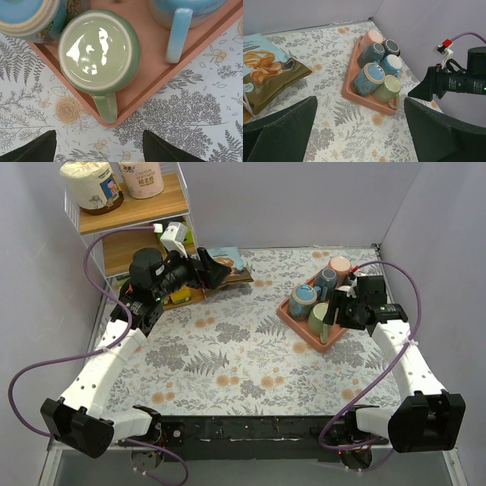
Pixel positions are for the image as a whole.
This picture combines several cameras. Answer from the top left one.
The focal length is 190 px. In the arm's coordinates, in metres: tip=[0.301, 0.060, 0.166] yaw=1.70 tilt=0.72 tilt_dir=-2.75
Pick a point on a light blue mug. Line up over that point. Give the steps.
Light blue mug: pixel (179, 9)
Where the gripper would land: (116, 112)
Offset right in the picture ~ 0.060 m
Offset up in the picture ~ 0.101 m
Picture right, in the arm's axes = (cos(yaw), sin(yaw)) = (cos(1.70), sin(1.70)) = (-0.129, 0.992)
Picture up, in the arm's axes = (-sin(yaw), cos(yaw)) = (-0.992, -0.129)
Move = offset right * picture right + offset up * picture up = 0.060 * (-0.129, 0.992) + 0.101 * (-0.992, -0.129) = (-0.108, 0.046) m
New position = tip + move = (0.301, 0.060) + (-0.108, 0.046) = (0.193, 0.106) m
Length of the move = sqrt((-0.108)**2 + 0.046**2) = 0.117 m
Lined up to begin with (within 0.02 m)? 0.117 >= 0.02, so no
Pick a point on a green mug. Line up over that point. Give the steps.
Green mug: pixel (99, 51)
Where the gripper would land: (116, 112)
Offset right in the picture ~ -0.010 m
Offset up in the picture ~ 0.067 m
Picture right, in the arm's axes = (cos(yaw), sin(yaw)) = (cos(1.70), sin(1.70)) = (-0.129, 0.992)
Picture up, in the arm's axes = (-sin(yaw), cos(yaw)) = (-0.992, -0.129)
Move = offset right * picture right + offset up * picture up = -0.010 * (-0.129, 0.992) + 0.067 * (-0.992, -0.129) = (-0.065, -0.019) m
New position = tip + move = (0.301, 0.060) + (-0.065, -0.019) = (0.236, 0.041) m
Length of the move = sqrt((-0.065)**2 + (-0.019)**2) = 0.068 m
Lined up to begin with (within 0.02 m)? 0.068 >= 0.02, so no
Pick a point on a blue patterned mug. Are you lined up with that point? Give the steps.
Blue patterned mug: pixel (17, 9)
Where the gripper would land: (116, 112)
Offset right in the picture ~ -0.076 m
Offset up in the picture ~ 0.101 m
Picture right, in the arm's axes = (cos(yaw), sin(yaw)) = (cos(1.70), sin(1.70)) = (-0.129, 0.992)
Picture up, in the arm's axes = (-sin(yaw), cos(yaw)) = (-0.992, -0.129)
Move = offset right * picture right + offset up * picture up = -0.076 * (-0.129, 0.992) + 0.101 * (-0.992, -0.129) = (-0.090, -0.088) m
New position = tip + move = (0.301, 0.060) + (-0.090, -0.088) = (0.211, -0.028) m
Length of the move = sqrt((-0.090)**2 + (-0.088)**2) = 0.126 m
Lined up (within 0.02 m)? 0.126 >= 0.02, so no
